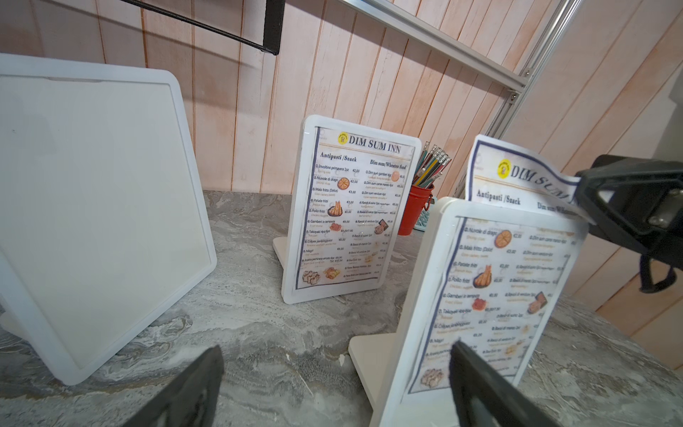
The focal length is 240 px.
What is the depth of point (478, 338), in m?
0.20
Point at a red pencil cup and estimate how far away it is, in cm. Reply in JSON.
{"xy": [421, 196], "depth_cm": 49.0}
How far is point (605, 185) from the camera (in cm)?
15.7
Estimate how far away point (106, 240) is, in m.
0.20
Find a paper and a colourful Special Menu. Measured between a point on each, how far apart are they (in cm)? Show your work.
Paper: pixel (513, 178), depth: about 17.1 cm
Colourful Special Menu: pixel (359, 174), depth: about 27.3 cm
Gap in the image plane: about 10.3 cm
Depth gap = 27.3 - 17.1 = 10.2 cm
Total distance = sqrt(gap in the image plane^2 + depth gap^2) = sqrt(10.3^2 + 10.2^2) = 14.5 cm
